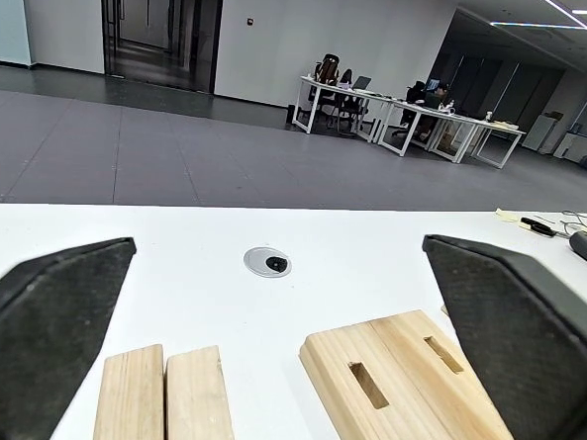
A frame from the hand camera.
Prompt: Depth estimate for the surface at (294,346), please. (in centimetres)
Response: The camera depth at the surface at (294,346) is 26.3 cm.

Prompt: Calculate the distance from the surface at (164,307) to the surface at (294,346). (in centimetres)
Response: The estimated distance from the surface at (294,346) to the surface at (164,307) is 12.5 cm.

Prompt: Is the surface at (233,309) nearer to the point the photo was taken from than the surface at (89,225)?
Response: Yes.

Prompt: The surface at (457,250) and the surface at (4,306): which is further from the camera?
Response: Of the surface at (457,250) and the surface at (4,306), the one sitting further away is the surface at (457,250).

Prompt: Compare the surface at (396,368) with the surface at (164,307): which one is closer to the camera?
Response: Of the two, the surface at (396,368) and the surface at (164,307), the one nearest the camera is the surface at (396,368).

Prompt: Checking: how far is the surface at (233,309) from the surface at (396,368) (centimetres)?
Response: Between the surface at (233,309) and the surface at (396,368), the distance is 15.6 cm.

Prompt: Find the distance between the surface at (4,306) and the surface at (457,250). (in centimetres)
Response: Straight-line distance, the surface at (4,306) to the surface at (457,250): 9.7 cm.

